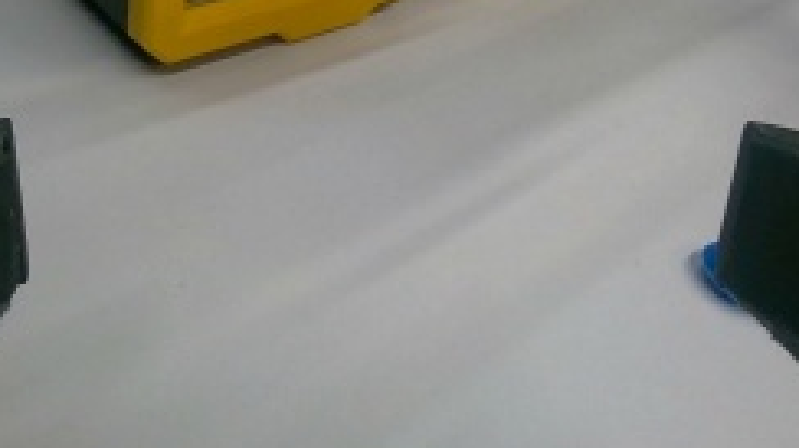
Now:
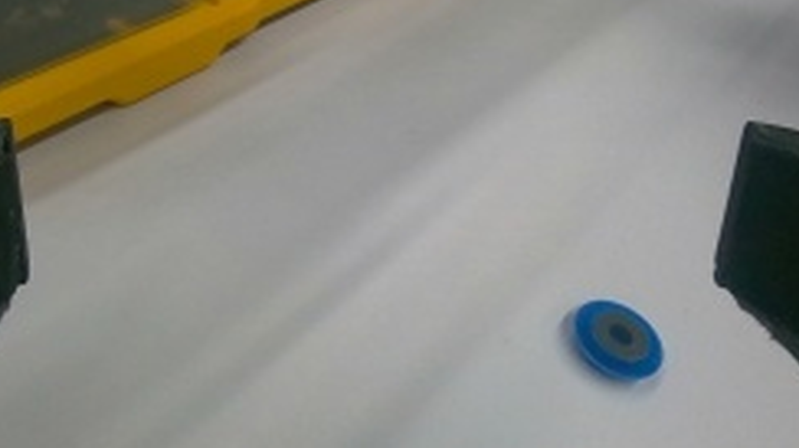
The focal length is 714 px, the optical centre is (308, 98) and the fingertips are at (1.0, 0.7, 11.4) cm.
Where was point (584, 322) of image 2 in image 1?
[709, 258]
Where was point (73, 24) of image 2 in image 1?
out of view
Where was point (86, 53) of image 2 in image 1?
out of view
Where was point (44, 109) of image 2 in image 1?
[228, 28]
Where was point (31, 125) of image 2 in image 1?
[214, 42]
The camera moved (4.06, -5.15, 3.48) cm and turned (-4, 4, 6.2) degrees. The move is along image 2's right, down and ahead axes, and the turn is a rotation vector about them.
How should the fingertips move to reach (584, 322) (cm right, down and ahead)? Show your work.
Match in image 1: (709, 258)
Lens distortion: small
With the camera's turn undone = (709, 258) rotated by (4, -4, -6.2) degrees = (653, 162)
Shift in y = 162 - 322 = -160 px
Pixels from centre = 162 - 98 = 64 px
Depth = (focal length * move down - pixels from centre * move ahead) / shift = (714 * (-5.15) - 64 * 3.48) / (-160) = (-3677.1 - 222.72) / (-160) = -3899.82 / (-160) = 24.4 cm
Right of the camera = (x - centre x) * depth / focal length = (584 - 308) * 24.4 / 714 = 9.4 cm
Down from the camera = (y - centre y) * depth / focal length = (322 - 98) * 24.4 / 714 = 7.7 cm
From the fingertips = (right, down, depth) - fingertips = (9.4, 7.7, 24.4) - (1.0, 0.7, 11.4) = (8.4, 7.0, 13.0) cm
Between the fingers? no
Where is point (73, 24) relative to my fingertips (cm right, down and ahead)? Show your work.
Match in image 1: out of view, so can't triangulate
Depth by eye ~ 28.2 cm
Right of the camera = (x - centre x) * depth / focal length = (73 - 308) * 28.2 / 714 = -9.3 cm
Down from the camera = (y - centre y) * depth / focal length = (24 - 98) * 28.2 / 714 = -2.9 cm
From the fingertips = (right, down, depth) - fingertips = (-9.3, -2.9, 28.2) - (1.0, 0.7, 11.4) = (-10.3, -3.6, 16.8) cm
Between the fingers? no
